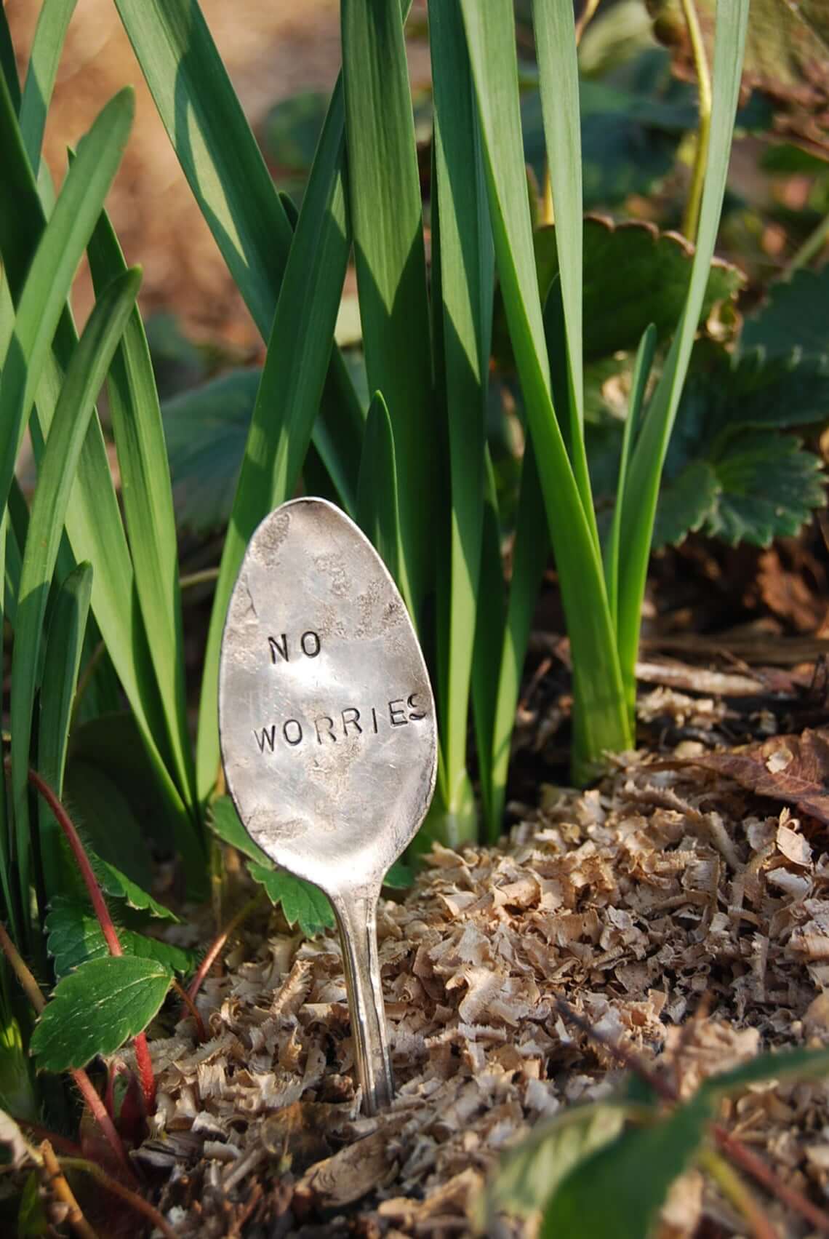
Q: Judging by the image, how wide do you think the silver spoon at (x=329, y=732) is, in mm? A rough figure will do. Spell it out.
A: thirty-nine millimetres
